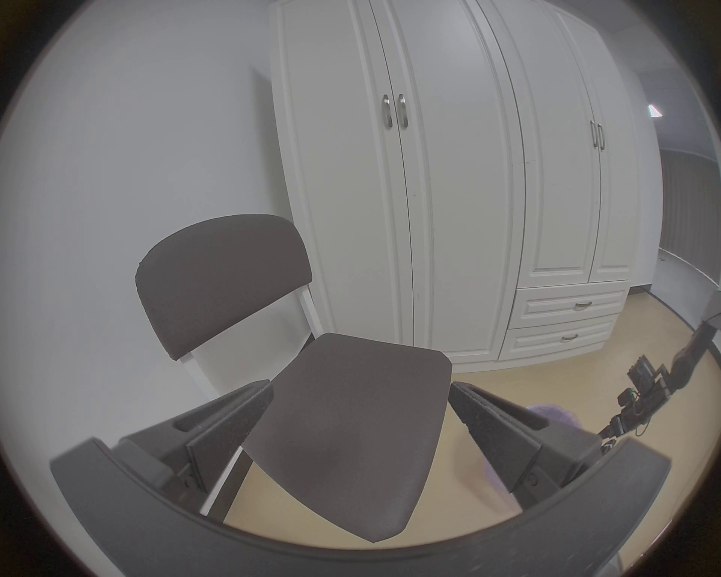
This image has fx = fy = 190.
The scene depth at the point at 265,180 is seventy-eight centimetres.
From the viewpoint of this photo, the point at 311,374 is forty-one centimetres away.
The range from the camera to the point at 382,369 is forty-one centimetres.
Of the point at 512,145 and the point at 301,113, the more distant from the viewpoint is the point at 301,113.
The distance from the point at 301,113 to the point at 382,369 is seventy-nine centimetres.
The 3D distance between the point at 425,253 and the point at 265,180 comes to seventy-eight centimetres.
Measured from the camera, the point at 425,253 is sixty-three centimetres away.
The distance from the point at 512,145 to the point at 311,374 is eighty-seven centimetres.
